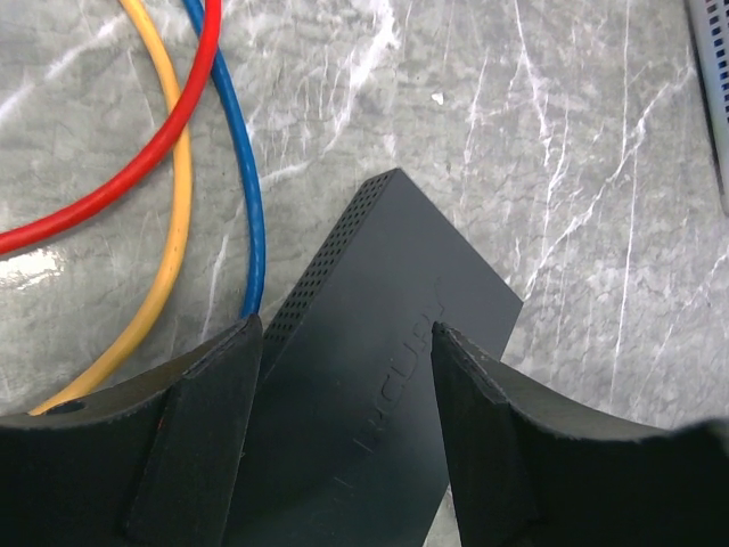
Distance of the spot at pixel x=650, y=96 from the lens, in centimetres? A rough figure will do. 38
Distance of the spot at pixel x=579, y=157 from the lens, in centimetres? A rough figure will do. 31
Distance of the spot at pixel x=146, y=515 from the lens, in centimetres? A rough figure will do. 7
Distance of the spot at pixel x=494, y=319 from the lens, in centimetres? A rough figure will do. 21
